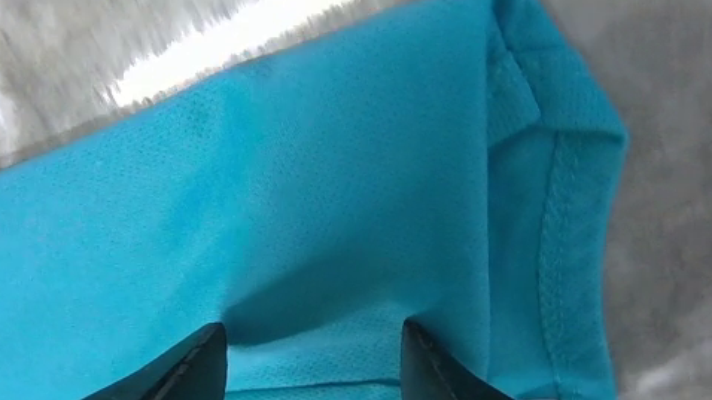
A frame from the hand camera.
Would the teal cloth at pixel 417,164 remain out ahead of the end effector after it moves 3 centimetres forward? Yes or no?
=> no
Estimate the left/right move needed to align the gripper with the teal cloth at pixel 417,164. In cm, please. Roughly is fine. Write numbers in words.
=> right two centimetres
